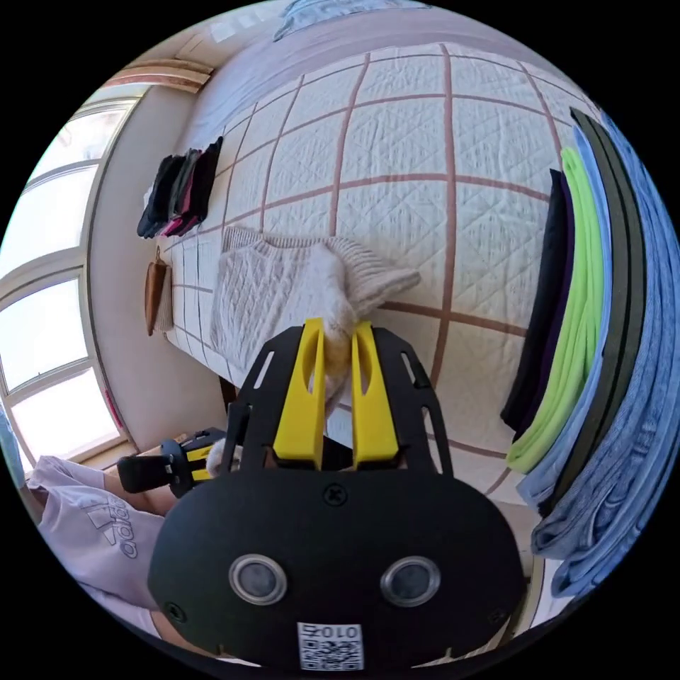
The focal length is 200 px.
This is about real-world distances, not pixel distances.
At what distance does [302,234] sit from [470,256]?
25.9 centimetres

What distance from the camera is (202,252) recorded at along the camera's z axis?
0.495m

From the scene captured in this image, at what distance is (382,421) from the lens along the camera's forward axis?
0.225 ft

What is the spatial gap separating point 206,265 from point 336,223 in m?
0.463

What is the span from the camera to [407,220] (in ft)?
0.717

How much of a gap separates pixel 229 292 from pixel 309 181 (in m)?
0.290

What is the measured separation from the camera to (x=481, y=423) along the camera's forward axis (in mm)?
224

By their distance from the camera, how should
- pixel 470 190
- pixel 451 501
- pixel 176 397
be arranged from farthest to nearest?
pixel 176 397
pixel 470 190
pixel 451 501

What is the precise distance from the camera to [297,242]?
0.991ft

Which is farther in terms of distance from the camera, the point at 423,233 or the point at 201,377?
the point at 201,377

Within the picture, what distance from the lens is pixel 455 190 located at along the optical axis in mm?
175

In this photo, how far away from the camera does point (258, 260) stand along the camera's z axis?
0.341m

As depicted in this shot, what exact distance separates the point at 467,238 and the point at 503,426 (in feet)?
0.829

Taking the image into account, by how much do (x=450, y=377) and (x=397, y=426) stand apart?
214 mm

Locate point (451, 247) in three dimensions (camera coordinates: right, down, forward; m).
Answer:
(0.138, -0.123, 0.201)

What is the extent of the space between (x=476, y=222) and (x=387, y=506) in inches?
11.07

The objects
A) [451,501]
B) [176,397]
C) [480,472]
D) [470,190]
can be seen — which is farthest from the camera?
[176,397]

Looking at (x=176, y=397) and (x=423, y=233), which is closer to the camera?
(x=423, y=233)

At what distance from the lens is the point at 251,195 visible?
0.342m

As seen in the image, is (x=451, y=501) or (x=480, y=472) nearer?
(x=451, y=501)

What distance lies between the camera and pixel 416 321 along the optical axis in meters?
0.247

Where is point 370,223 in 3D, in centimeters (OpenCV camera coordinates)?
(4.3, -17.4, 24.4)

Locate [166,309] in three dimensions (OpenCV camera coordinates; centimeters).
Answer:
(-83.4, -18.7, 72.9)
